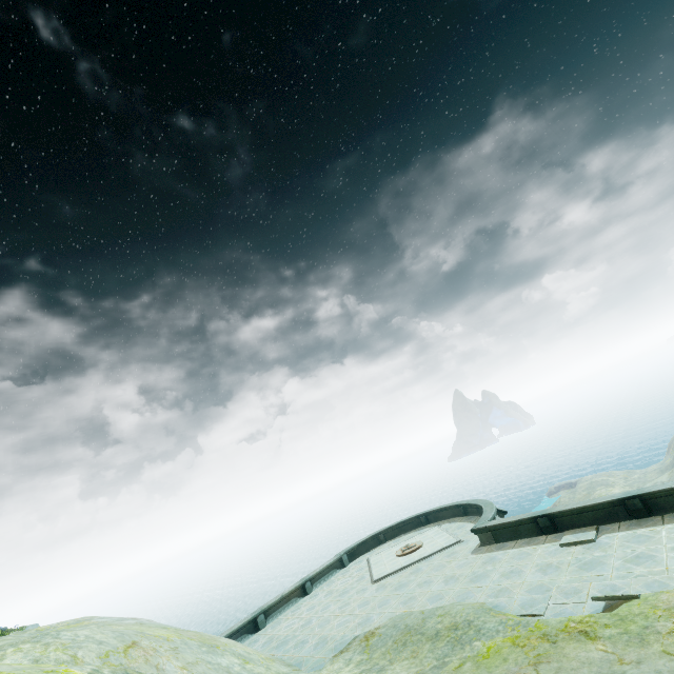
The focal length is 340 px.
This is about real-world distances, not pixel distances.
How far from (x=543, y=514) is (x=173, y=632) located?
16625mm

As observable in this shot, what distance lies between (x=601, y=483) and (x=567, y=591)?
50043 millimetres

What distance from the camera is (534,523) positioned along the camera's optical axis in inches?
636

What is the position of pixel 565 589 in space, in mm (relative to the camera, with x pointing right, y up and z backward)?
(7352, -8133, -10867)

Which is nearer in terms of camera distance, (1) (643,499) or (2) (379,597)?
(1) (643,499)

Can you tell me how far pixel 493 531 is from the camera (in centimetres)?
1742

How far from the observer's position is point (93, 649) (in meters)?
9.60

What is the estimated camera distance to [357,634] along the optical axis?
14.1m

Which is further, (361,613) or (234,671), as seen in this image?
(361,613)

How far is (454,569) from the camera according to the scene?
16.3 metres

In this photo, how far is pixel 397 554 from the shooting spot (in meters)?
21.7

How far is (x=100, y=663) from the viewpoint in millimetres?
9258

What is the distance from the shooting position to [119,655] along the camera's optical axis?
977 cm

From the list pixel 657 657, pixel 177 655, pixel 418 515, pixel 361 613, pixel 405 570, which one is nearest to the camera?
pixel 657 657

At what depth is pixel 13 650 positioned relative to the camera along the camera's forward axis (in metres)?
9.16

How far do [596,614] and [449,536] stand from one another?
13873 millimetres

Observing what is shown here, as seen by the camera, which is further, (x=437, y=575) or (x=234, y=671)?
(x=437, y=575)

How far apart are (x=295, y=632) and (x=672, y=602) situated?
16.1 meters

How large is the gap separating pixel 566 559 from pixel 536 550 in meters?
1.94

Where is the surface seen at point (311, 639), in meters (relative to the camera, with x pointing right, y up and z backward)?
(-1.18, -13.86, -15.42)

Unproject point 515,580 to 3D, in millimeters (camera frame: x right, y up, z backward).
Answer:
(6840, -9343, -12914)

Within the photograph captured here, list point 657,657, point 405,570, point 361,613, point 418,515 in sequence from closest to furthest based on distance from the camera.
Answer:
1. point 657,657
2. point 361,613
3. point 405,570
4. point 418,515

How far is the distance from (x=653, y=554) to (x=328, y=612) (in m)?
14.7
